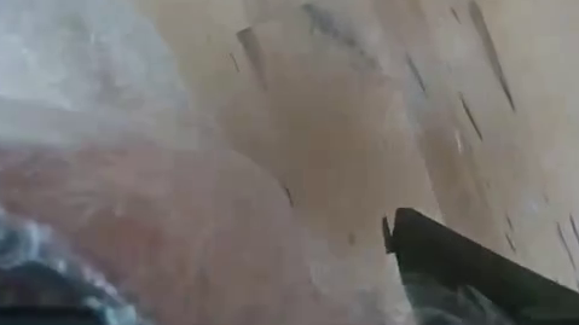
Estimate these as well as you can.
If I'm looking through this camera, how far away is the spot at pixel (406,131)? In millimetres, please.

118 mm.

Estimate how far from the lens the spot at pixel (393,79) is. In millimetres, please.

116 mm.

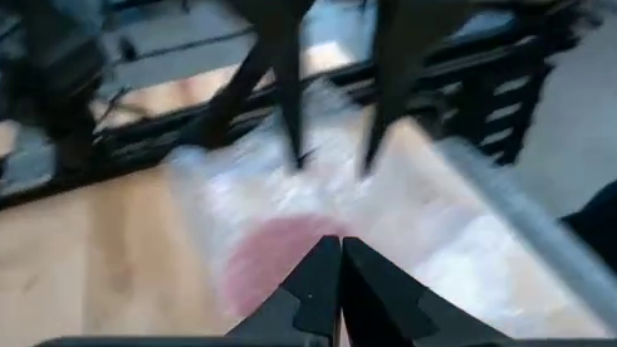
If I'm looking through this camera, how far away is the spot at pixel (16,131)? In millimetres, please.

527 mm.

Estimate how far from the lens the spot at pixel (395,322) is. In millimetres, please.

62 mm.

